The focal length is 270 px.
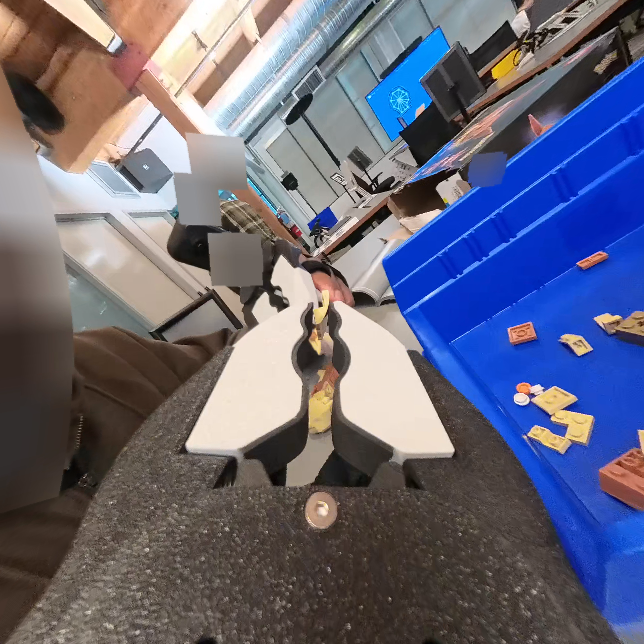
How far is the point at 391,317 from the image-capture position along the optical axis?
0.366m

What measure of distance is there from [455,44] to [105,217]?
11.525 ft

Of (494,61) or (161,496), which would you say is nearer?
(161,496)

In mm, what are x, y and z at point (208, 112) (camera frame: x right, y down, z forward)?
(-1670, -3082, 3975)

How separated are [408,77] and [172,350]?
21.246 feet

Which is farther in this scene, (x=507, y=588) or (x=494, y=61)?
(x=494, y=61)

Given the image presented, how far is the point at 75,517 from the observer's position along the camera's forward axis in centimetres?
23.1

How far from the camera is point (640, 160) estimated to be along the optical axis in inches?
7.40

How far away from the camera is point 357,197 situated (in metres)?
4.295

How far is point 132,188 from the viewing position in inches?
144.84

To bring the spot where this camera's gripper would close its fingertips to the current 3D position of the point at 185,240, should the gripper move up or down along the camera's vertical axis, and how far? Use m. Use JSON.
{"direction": "up", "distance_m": 0.066}

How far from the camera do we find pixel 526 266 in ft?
0.723

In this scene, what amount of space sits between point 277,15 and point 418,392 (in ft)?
18.824

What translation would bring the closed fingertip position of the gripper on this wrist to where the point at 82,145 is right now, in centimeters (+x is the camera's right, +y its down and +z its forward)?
(-244.5, -179.7, 261.3)

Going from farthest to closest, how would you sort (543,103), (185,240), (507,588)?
(543,103), (185,240), (507,588)

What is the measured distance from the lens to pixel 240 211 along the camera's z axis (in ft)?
6.575

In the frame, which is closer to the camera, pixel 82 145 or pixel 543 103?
pixel 543 103

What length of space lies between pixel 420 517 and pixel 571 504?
0.261 feet

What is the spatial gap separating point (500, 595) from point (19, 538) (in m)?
0.323

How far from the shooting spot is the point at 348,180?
2.266 metres

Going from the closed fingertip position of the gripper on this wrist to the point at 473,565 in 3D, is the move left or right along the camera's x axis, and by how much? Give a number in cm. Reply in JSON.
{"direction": "right", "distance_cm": 2.5}

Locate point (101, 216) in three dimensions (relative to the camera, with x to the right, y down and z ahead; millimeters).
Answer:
(-2412, -1154, 2955)

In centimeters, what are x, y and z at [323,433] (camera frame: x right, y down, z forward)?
(0.1, 11.7, 28.4)

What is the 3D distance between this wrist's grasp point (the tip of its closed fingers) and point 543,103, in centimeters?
49.7

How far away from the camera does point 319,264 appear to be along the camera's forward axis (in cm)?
25.9

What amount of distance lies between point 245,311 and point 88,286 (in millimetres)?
2957

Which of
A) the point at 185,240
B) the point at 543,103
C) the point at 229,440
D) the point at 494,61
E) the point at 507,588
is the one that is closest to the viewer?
the point at 507,588
